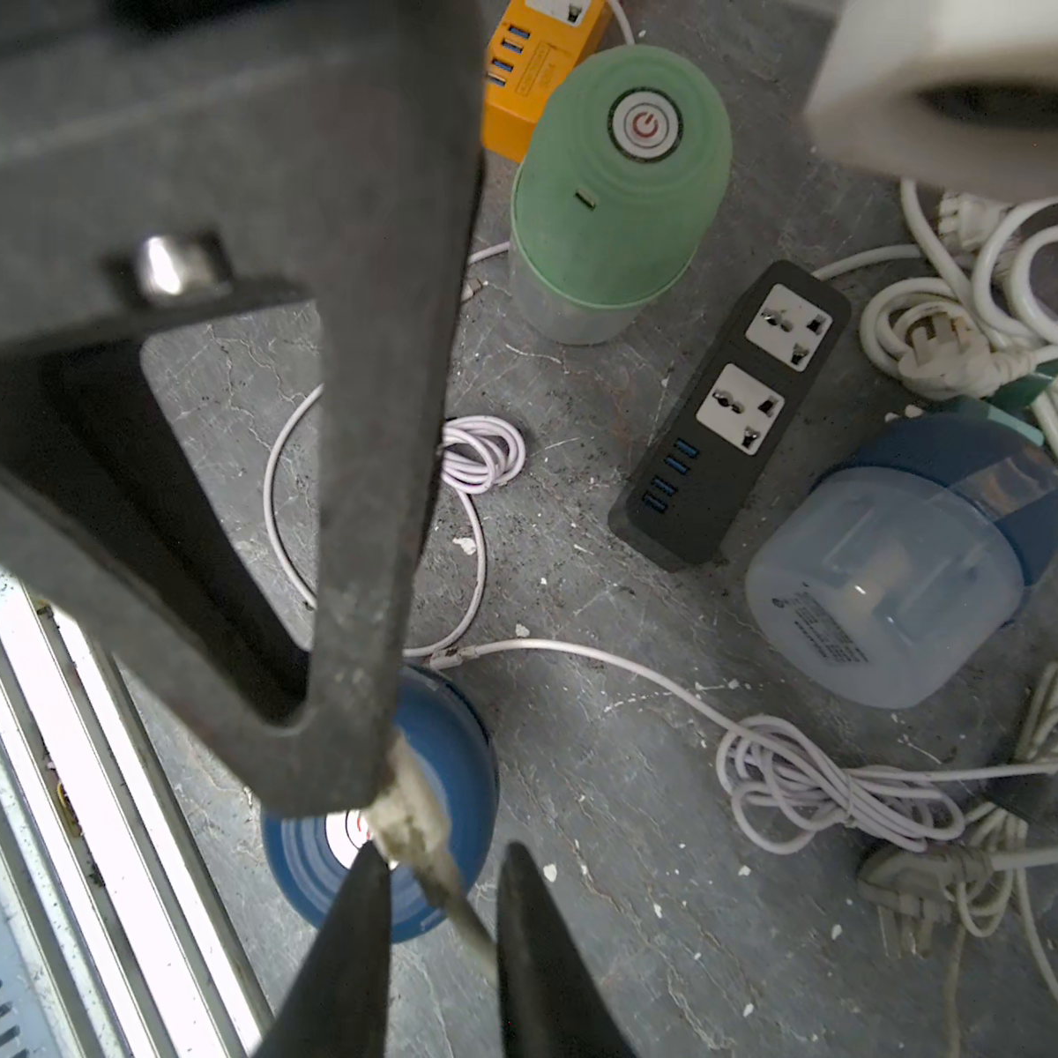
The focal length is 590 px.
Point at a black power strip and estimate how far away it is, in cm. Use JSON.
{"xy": [696, 475], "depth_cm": 29.6}
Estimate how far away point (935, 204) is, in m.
0.344
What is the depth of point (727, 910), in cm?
29.6
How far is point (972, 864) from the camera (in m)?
0.275
